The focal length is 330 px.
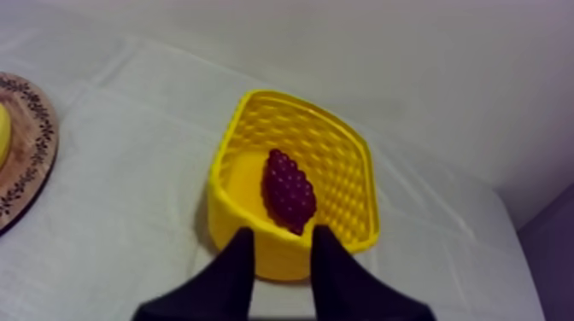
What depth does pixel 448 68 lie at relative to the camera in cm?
57.5

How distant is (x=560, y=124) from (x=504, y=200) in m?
0.26

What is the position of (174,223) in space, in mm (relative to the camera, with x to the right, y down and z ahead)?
(-130, 66, 335)

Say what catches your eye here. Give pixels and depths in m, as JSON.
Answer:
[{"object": "yellow basket", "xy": [224, 154], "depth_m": 0.290}]

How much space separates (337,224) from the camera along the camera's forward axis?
37.7cm

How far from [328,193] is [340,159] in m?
0.05

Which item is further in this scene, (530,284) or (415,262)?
(530,284)

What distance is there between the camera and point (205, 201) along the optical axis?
0.37 meters

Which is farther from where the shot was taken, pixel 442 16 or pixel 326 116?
pixel 442 16

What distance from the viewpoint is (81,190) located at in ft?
1.01

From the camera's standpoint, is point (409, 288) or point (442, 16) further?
point (442, 16)

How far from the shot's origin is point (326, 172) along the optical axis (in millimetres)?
441

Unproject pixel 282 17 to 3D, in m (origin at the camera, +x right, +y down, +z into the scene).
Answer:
(-0.024, -0.251, 0.539)

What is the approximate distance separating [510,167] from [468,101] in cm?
24.8

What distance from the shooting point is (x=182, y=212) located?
349 mm

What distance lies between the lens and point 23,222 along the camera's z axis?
24.9cm

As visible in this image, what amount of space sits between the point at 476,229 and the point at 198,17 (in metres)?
0.66

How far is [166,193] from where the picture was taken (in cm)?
35.6
